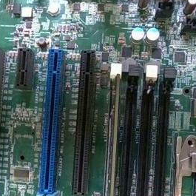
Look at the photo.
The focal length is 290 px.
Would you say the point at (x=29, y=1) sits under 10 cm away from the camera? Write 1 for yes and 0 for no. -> 0
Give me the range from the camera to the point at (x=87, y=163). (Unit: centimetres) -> ~17.8 cm
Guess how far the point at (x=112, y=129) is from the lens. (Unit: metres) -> ~0.183 m
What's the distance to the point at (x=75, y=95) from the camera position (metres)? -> ~0.190 m
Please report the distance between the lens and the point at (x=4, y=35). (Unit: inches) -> ~7.8 in
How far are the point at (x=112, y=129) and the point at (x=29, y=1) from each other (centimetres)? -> ~10.3 cm
